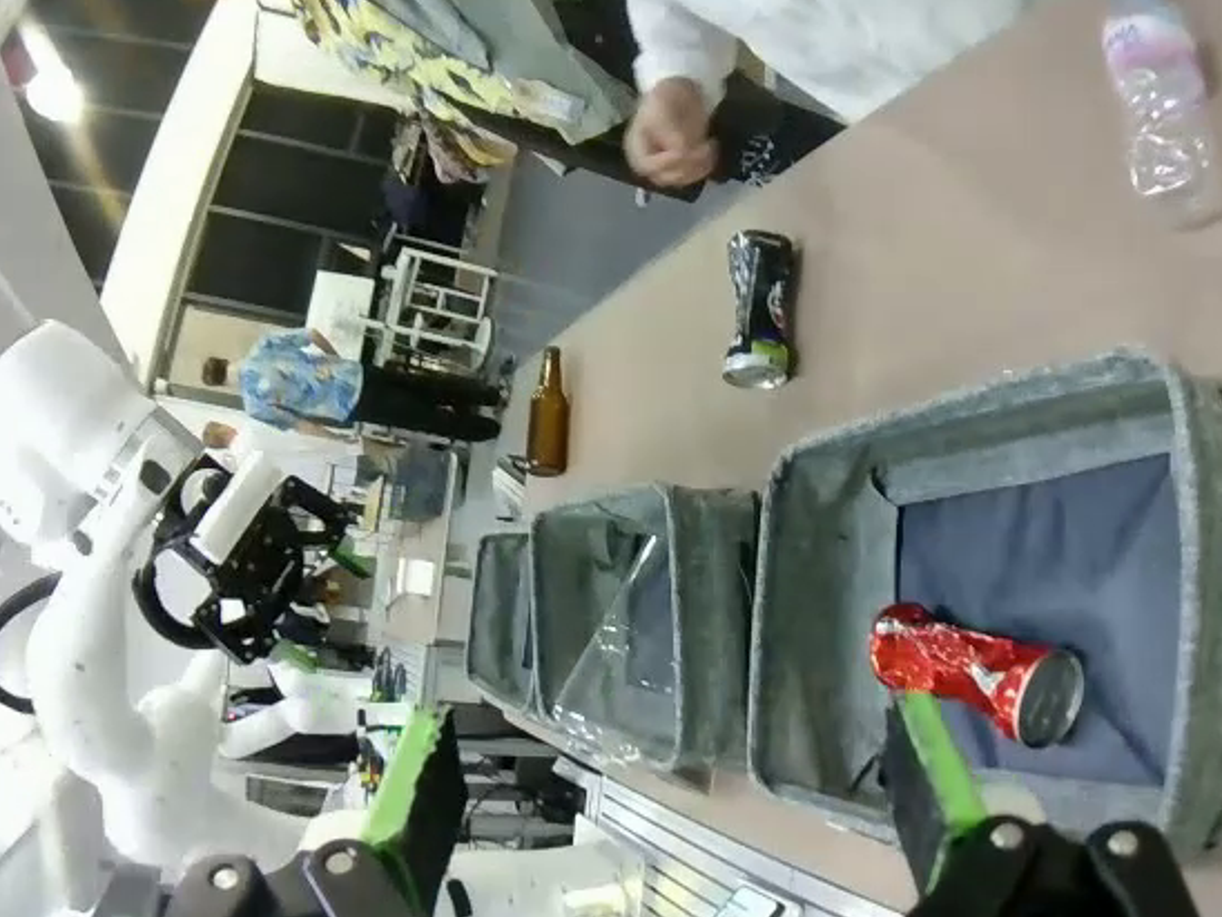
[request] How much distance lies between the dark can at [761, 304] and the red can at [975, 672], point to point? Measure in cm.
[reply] 36.7 cm.
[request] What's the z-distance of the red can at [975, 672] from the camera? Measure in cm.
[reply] 38.5 cm.
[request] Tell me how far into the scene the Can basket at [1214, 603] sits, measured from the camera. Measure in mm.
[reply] 259 mm.
